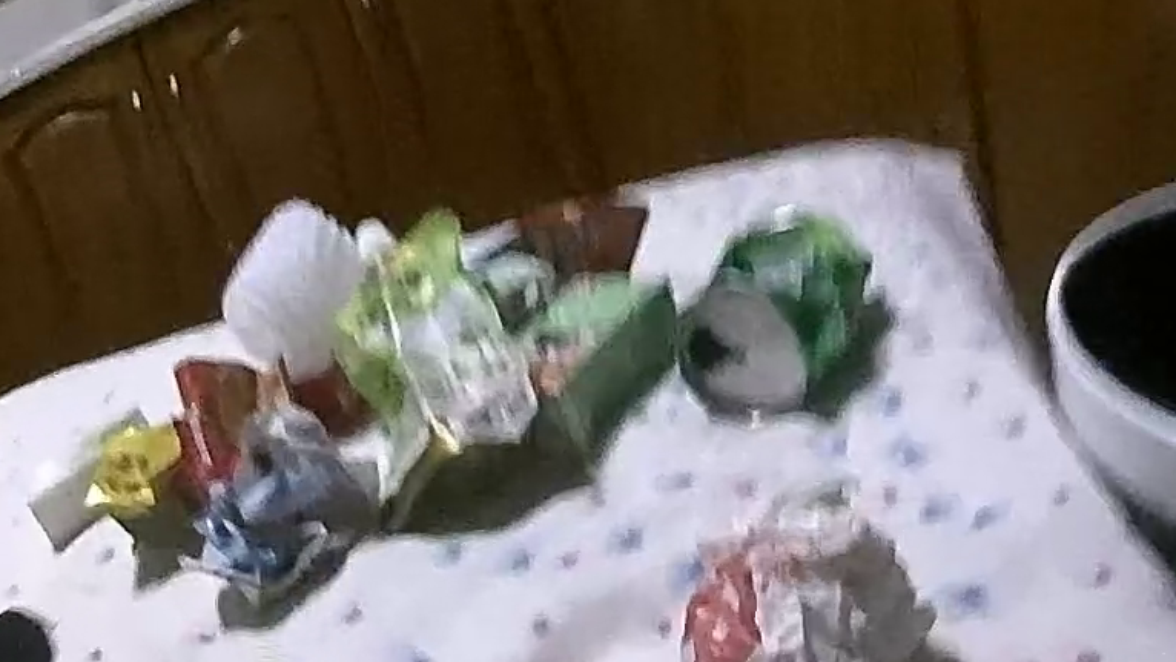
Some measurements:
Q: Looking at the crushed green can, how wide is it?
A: 5.5cm
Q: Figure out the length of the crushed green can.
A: 8.7cm
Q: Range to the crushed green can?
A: 31.9cm
